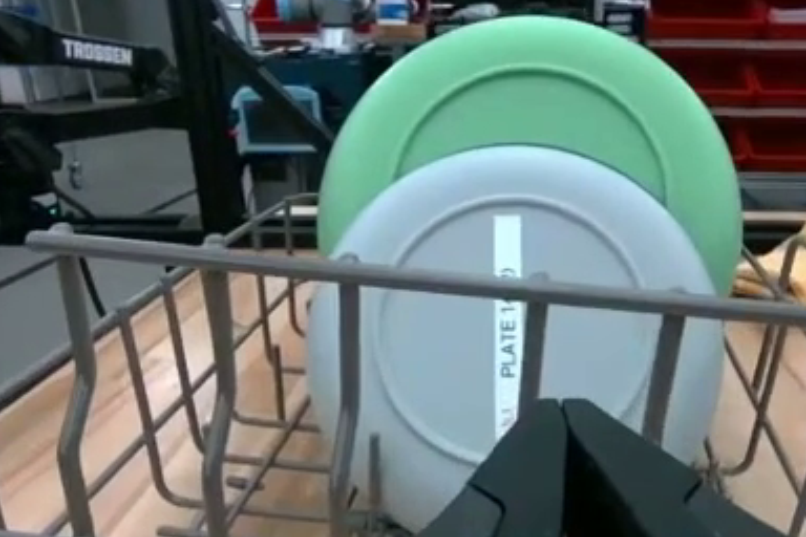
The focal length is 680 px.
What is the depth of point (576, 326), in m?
0.26
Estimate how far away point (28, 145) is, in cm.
74.2
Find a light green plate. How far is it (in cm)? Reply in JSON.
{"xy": [527, 80], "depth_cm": 33.6}
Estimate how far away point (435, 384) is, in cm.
27.3
